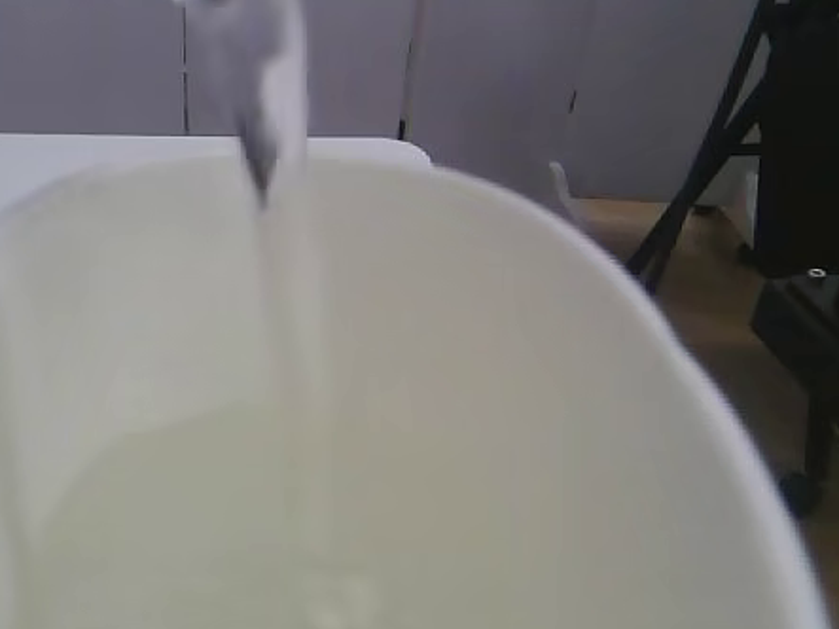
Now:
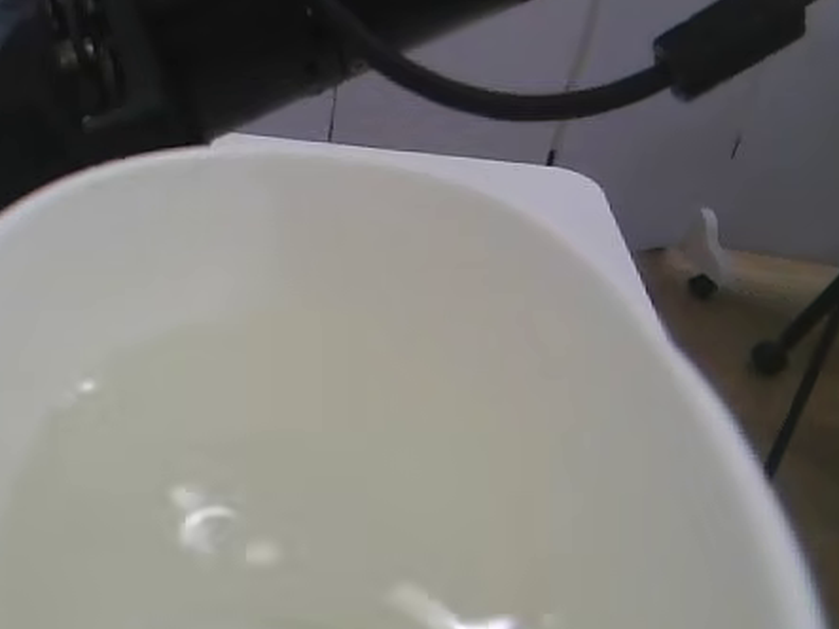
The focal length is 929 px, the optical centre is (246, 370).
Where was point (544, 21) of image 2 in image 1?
out of view
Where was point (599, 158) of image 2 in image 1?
[447, 122]
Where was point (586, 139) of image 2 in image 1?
[433, 105]
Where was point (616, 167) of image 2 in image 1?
[464, 130]
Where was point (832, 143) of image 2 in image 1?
[658, 87]
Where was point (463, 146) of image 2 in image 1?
[317, 122]
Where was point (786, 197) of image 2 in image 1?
[623, 143]
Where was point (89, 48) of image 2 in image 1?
moved
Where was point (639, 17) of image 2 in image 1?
out of view
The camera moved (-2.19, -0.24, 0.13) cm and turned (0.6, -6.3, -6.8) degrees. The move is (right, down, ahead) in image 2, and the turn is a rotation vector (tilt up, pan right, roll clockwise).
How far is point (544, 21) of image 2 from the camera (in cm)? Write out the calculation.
In image 1: out of view, so can't triangulate
Estimated depth ≈ 144.4 cm
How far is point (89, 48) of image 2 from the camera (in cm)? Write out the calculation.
In image 1: it moved, so can't triangulate
Estimated depth ≈ 21.2 cm
